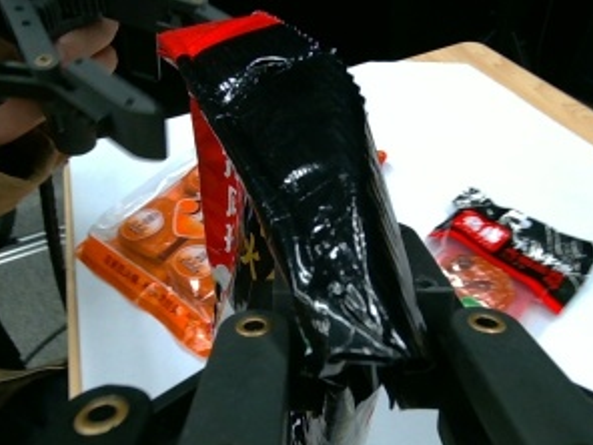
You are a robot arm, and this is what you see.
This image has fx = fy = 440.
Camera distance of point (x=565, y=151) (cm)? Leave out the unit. 42.8
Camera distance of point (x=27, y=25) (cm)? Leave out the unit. 16.6
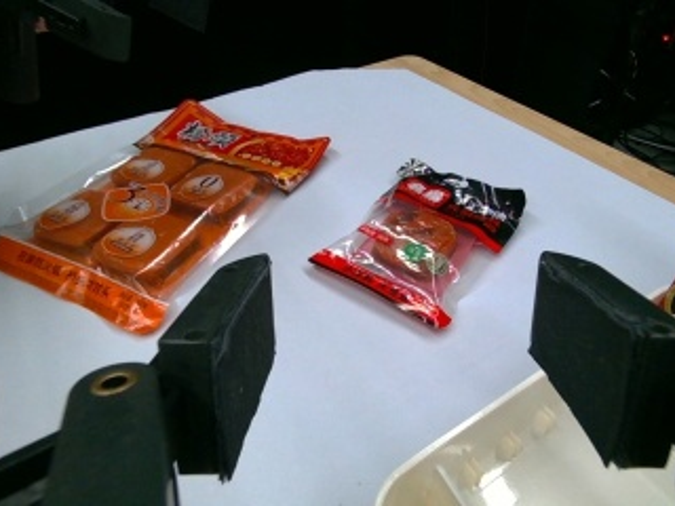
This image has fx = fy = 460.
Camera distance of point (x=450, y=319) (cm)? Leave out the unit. 29.3
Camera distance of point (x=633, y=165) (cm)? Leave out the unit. 44.4
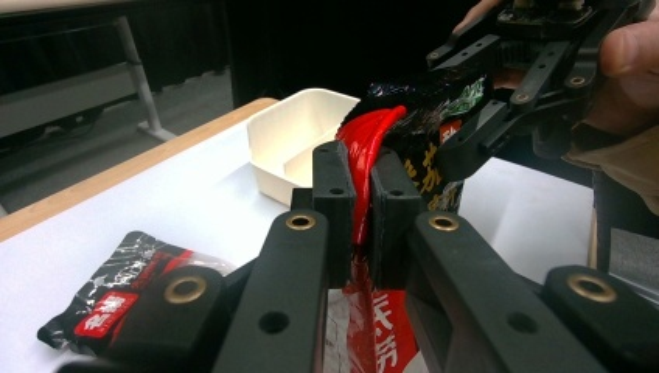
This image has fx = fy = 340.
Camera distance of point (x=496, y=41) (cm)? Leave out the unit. 19.9
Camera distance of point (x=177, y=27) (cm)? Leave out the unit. 213.5
